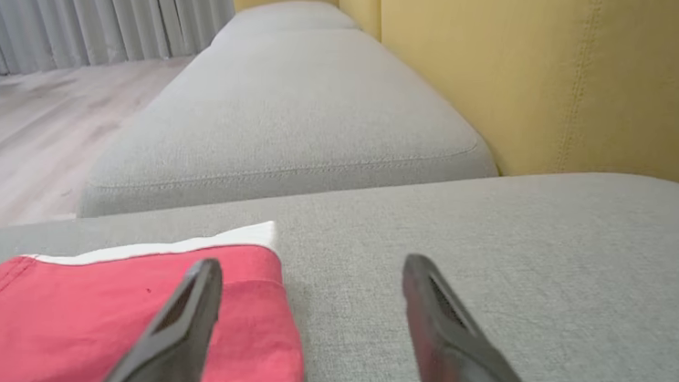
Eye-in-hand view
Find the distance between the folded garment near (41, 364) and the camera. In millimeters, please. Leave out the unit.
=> 167
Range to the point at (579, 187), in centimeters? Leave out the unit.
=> 40.9
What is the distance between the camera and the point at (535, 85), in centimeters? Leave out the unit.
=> 55.3
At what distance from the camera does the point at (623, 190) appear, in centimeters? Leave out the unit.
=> 39.9
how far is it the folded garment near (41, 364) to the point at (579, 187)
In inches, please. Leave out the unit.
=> 16.4
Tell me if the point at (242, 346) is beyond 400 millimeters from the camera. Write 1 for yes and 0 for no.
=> 0
